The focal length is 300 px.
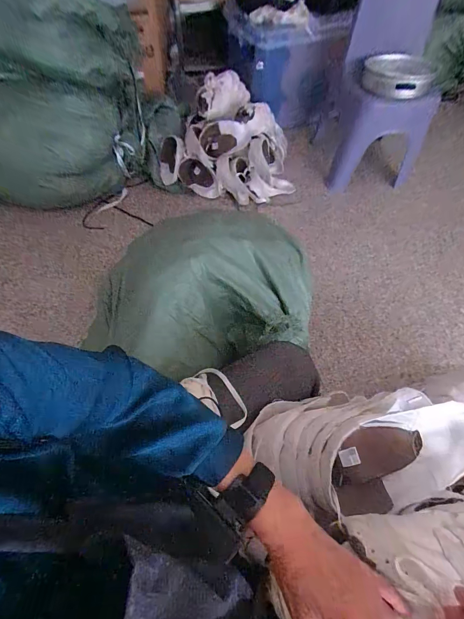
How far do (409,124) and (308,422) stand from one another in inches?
54.88

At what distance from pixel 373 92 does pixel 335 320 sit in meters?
0.929

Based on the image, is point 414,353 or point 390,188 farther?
point 390,188

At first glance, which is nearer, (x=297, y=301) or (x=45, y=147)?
(x=297, y=301)

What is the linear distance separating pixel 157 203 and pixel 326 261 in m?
0.807

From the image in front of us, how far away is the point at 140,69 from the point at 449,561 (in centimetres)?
190.7

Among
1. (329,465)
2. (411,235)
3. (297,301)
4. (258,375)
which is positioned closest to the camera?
(329,465)

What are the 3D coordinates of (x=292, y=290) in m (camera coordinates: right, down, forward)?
(0.151, -0.037, 0.776)

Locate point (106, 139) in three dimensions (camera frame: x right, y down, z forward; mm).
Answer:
(-534, -703, 1379)

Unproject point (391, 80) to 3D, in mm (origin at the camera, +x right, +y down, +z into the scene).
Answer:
(588, -827, 1284)

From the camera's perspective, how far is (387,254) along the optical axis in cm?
125.5

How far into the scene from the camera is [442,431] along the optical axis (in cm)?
41.0

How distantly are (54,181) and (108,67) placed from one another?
1.642 ft

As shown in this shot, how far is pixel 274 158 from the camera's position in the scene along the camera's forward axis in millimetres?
1468

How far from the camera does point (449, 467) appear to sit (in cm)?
39.3

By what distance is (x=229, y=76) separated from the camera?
1.512 meters

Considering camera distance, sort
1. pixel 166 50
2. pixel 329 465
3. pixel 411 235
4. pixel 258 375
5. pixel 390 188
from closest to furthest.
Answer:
pixel 329 465 < pixel 258 375 < pixel 411 235 < pixel 390 188 < pixel 166 50

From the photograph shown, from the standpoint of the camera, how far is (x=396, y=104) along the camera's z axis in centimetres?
131.7

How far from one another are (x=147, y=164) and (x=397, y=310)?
123.8 cm

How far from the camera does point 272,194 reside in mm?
1365

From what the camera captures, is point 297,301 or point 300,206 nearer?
point 297,301

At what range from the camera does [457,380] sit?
0.714m

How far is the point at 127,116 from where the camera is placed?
4.759 feet
